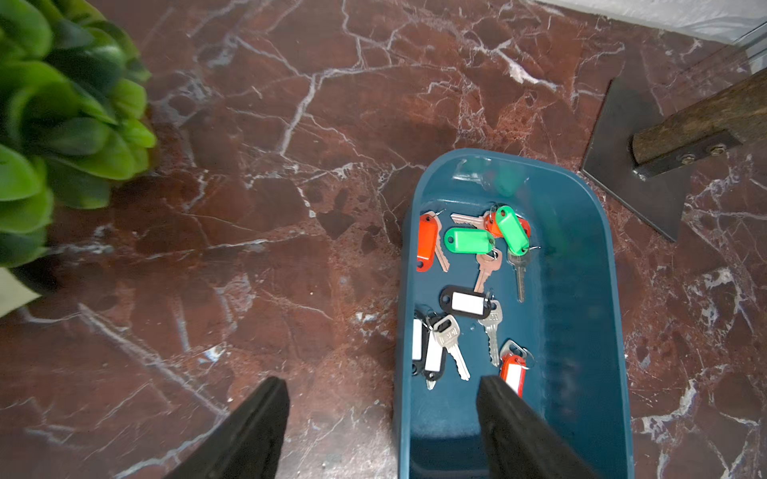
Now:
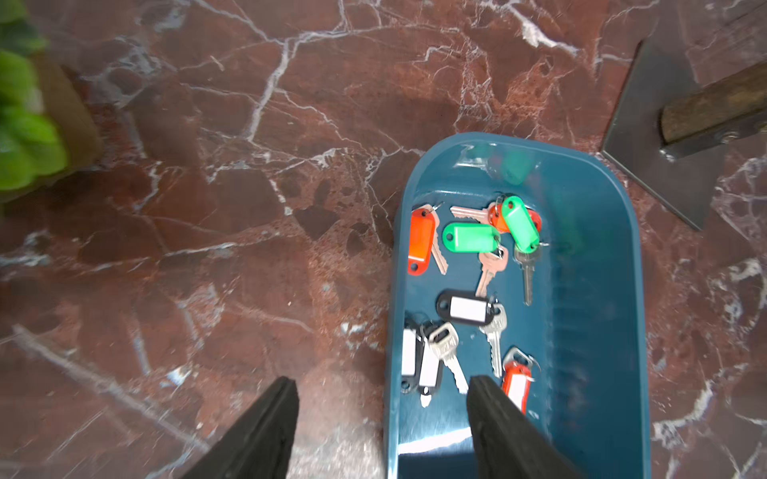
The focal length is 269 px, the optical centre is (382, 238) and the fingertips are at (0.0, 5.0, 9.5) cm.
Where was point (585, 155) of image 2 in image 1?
[566, 171]
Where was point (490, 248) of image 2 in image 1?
[486, 250]
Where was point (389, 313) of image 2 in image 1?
[398, 305]
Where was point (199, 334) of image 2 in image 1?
[233, 317]
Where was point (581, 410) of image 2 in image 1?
[572, 398]
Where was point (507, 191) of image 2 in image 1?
[500, 201]
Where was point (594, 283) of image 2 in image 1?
[578, 283]
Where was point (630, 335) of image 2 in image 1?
[610, 330]
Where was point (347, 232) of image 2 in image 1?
[362, 233]
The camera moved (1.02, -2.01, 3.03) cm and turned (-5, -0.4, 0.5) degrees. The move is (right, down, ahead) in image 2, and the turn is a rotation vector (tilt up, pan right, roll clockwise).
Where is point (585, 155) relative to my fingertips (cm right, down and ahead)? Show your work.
In image 1: (566, 171)
Lens distortion: small, but non-square pixels can throw off triangulation
Estimated depth ≈ 18.0 cm
Right of the camera ≈ 13.7 cm
Down from the camera ≈ -5.2 cm
Offset = (right, down, depth) − fingertips = (13.7, -5.2, 18.0) − (0.0, 5.0, 9.5) = (13.7, -10.2, 8.5) cm
Would closing now pinch that exact spot? no
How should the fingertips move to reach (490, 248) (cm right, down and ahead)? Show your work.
In image 1: (486, 250)
Lens distortion: small
Without the rotation = (486, 250) rotated by (5, 0.4, -0.5) degrees = (488, 226)
Shift in y = 226 − 248 = -22 px
Pixels from centre = 226 − 238 = -12 px
Depth = (focal length × move down − pixels from centre × move ahead) / shift = (269 × (-2.01) − (-12) × 3.03) / (-22) = (-540.69 − (-36.36)) / (-22) = -504.33 / (-22) = 22.9 cm
Right of the camera = (x − centre x) × depth / focal length = (490 − 382) × 22.9 / 269 = 9.2 cm
Down from the camera = (y − centre y) × depth / focal length = (248 − 238) × 22.9 / 269 = 0.9 cm
Offset = (right, down, depth) − fingertips = (9.2, 0.9, 22.9) − (0.0, 5.0, 9.5) = (9.2, -4.1, 13.4) cm
Would closing now pinch that exact spot? no
